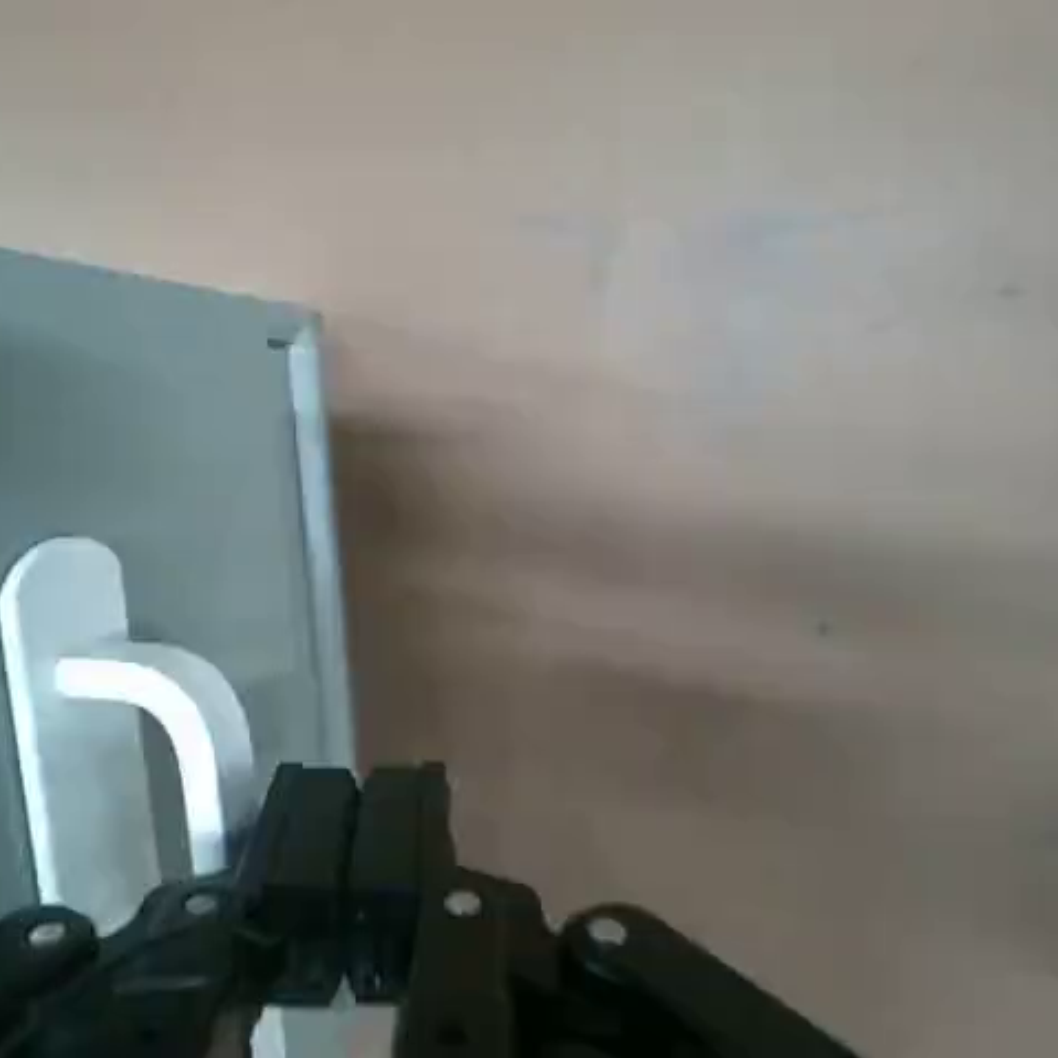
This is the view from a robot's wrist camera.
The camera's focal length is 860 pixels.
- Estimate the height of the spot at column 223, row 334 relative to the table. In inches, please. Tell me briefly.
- It's 3.2 inches up.
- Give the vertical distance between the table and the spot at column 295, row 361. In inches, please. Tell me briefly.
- It's 0.7 inches up.
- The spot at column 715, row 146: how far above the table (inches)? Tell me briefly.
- It's 0.0 inches up.
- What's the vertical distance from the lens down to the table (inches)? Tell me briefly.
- The camera is at 14.7 inches.
